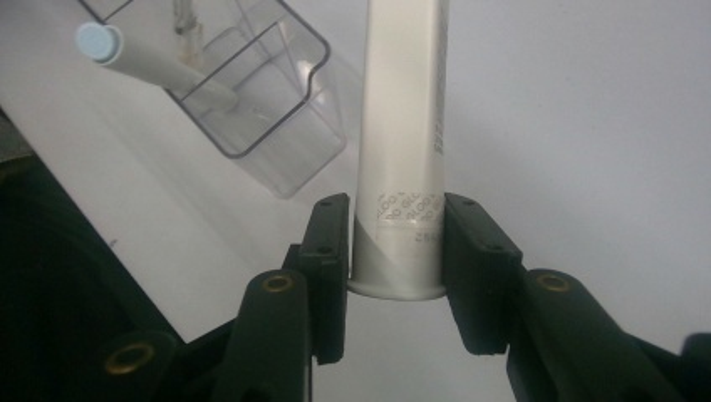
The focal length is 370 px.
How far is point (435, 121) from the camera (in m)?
0.091
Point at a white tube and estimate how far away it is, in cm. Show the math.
Location: (401, 170)
Opposite edges: (362, 148), (442, 150)
Size in pixels = sqrt((442 - 362)**2 + (150 - 148)**2) = 80 px
Actual size ~ 2.0 cm
Depth = focal length * actual size / size in pixels = 370 * 2.0 / 80 = 9.2 cm
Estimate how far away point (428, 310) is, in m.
0.221
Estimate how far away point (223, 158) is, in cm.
24.3
